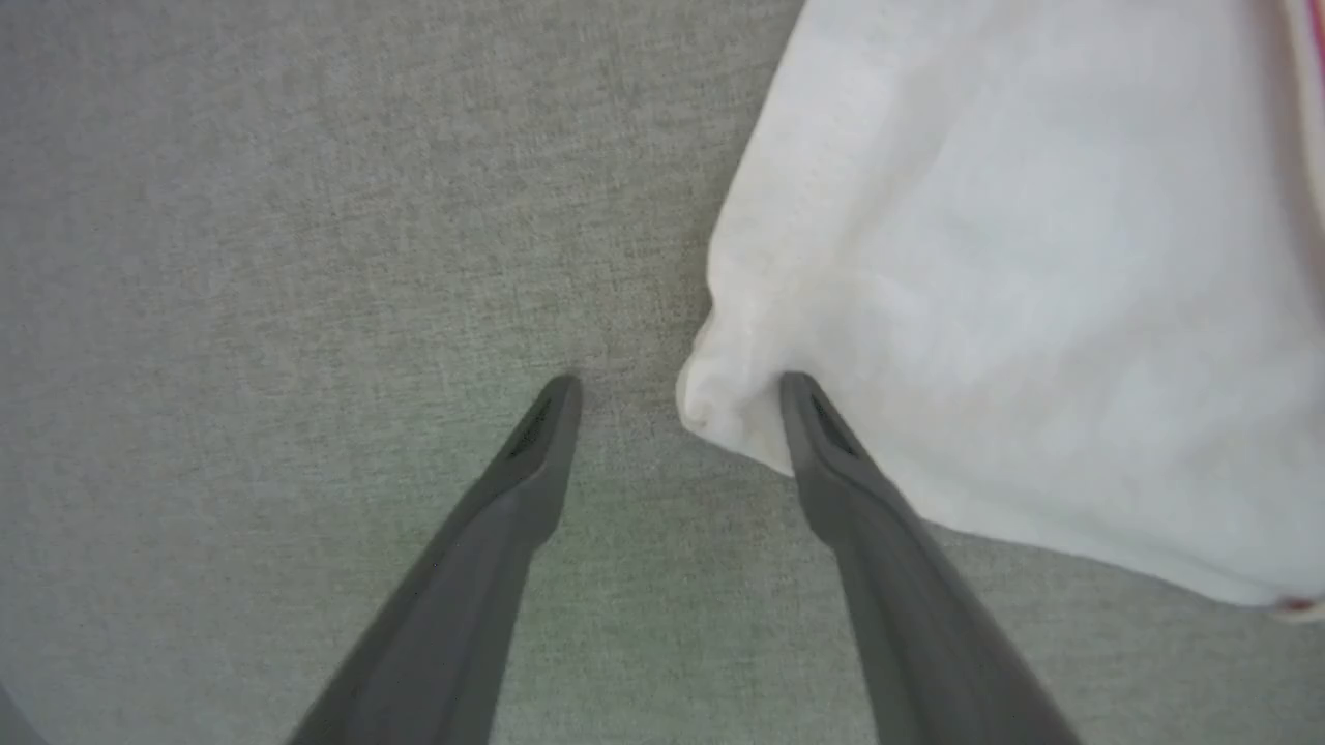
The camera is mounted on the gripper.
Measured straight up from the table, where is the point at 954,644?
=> 1.7 in.
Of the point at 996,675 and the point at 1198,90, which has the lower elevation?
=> The point at 1198,90.
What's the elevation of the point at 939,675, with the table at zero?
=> 1.8 in.
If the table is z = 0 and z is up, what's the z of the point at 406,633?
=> 2.1 in.
